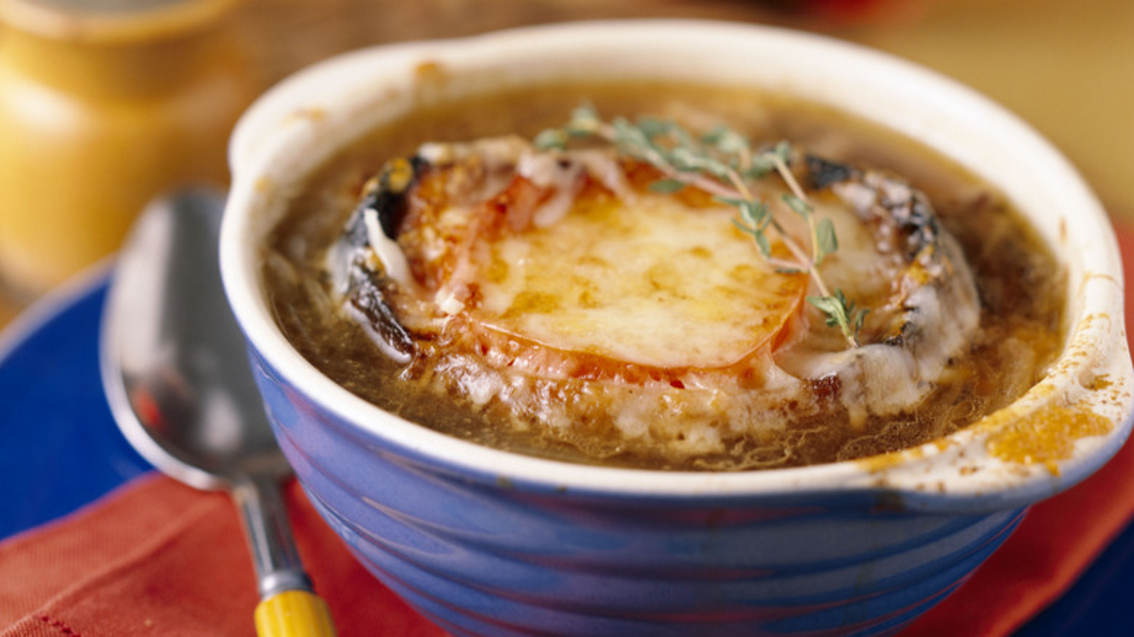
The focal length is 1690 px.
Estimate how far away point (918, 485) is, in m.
0.184
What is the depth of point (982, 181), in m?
0.253
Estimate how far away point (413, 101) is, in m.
0.262
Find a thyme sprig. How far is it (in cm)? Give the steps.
Pixel: (730, 186)
Edge pixels: (585, 105), (867, 309)
Size in the image = sqrt((867 - 585)^2 + (309 - 105)^2) = 348 px
Real size ≈ 4.8 cm
Depth = focal length * real size / size in the image = 1690 * 4.8 / 348 = 23.3 cm
